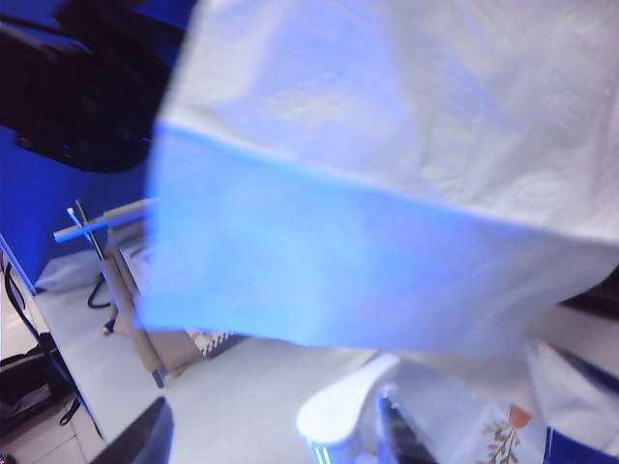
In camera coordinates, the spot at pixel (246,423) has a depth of 34.2 centimeters.
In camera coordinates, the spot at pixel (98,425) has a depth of 37.8 centimeters.
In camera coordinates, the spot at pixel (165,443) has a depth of 9.4 centimeters.
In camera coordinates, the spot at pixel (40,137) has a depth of 23.9 centimeters.
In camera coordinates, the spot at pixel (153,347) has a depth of 40.0 centimeters.
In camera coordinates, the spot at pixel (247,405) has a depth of 35.8 centimeters.
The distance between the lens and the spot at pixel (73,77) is 23.1 centimeters.
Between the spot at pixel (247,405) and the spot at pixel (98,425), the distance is 13.4 centimeters.
